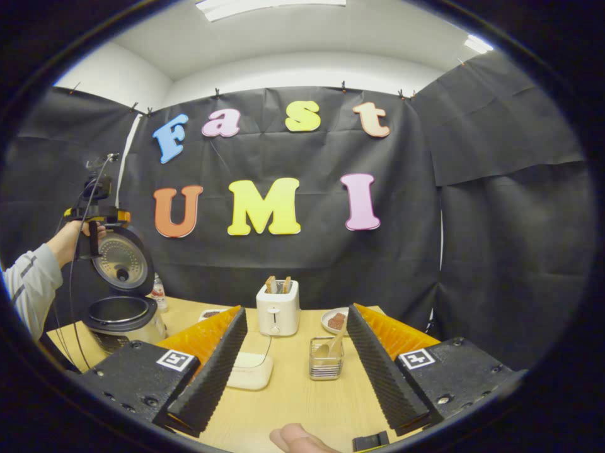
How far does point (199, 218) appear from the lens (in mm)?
936

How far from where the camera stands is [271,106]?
101.4cm

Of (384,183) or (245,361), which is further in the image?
(384,183)

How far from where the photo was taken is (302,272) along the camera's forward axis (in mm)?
925

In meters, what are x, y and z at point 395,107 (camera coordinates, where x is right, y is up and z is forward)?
(0.632, 0.901, 1.013)

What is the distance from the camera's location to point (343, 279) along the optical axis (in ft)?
3.027

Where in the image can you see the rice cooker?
(121,318)

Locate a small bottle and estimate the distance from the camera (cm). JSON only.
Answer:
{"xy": [159, 292], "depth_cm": 62.5}

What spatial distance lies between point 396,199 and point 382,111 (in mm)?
694

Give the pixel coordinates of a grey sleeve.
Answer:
(29, 283)

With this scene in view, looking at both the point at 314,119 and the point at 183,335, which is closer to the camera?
the point at 183,335

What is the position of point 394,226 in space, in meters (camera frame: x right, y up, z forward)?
(0.467, 0.000, 0.940)

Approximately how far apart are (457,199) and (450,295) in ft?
1.829

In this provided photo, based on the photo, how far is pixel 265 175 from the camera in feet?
3.264

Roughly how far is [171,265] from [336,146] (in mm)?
1144

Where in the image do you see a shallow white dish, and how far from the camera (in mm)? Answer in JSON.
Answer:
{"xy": [249, 371], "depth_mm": 343}

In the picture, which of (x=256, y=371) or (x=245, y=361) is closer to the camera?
(x=256, y=371)

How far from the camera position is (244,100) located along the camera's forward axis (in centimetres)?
101.5

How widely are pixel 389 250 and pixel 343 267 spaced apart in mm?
252

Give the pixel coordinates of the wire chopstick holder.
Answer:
[325,366]

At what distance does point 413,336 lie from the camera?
3.40 inches

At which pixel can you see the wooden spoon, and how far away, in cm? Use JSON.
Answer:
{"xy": [337, 341], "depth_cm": 39.0}

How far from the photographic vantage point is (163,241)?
88.2 centimetres
